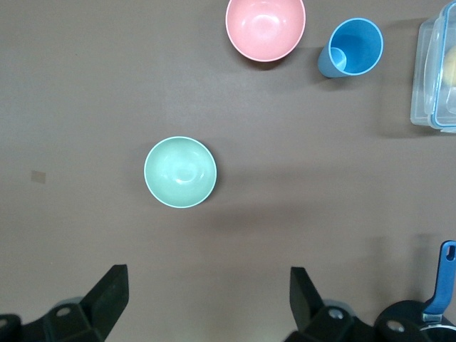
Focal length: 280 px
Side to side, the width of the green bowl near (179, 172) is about 134 millimeters.
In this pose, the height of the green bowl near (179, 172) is 41 millimeters.
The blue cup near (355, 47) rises 102 millimeters from the work surface.
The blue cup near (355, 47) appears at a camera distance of 476 millimeters.
